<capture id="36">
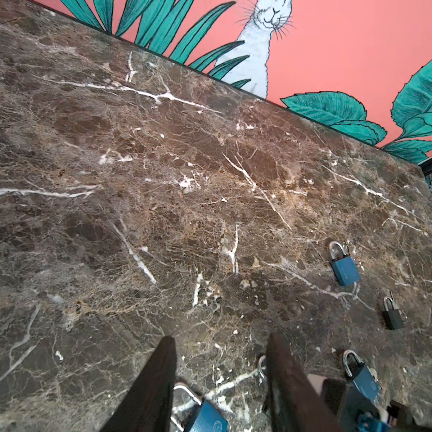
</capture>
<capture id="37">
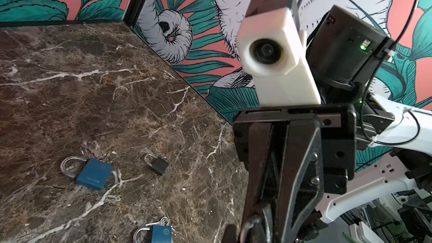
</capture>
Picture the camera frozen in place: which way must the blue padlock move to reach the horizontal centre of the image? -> right
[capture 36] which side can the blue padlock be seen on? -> right
